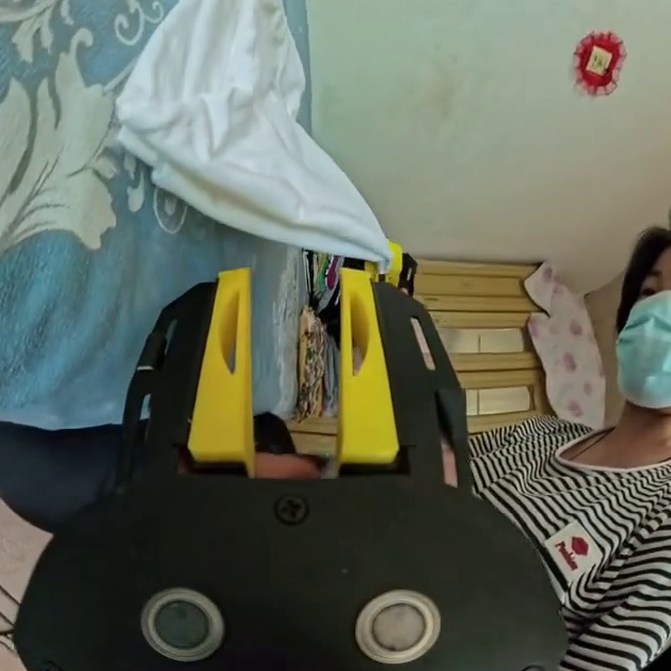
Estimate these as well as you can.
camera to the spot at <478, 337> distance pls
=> Somewhere near 1738 mm.
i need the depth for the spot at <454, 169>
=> Depth: 1082 mm.
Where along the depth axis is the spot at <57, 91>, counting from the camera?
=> I'd say 42 mm.
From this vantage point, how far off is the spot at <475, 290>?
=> The spot at <475, 290> sits about 1751 mm away.
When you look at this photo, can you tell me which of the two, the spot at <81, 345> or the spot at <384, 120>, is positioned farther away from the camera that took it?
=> Farther: the spot at <384, 120>
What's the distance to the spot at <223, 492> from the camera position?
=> It's about 52 mm away.
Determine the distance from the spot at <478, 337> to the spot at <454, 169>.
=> Roughly 1019 mm.
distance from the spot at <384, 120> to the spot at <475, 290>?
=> 1215 mm or so.
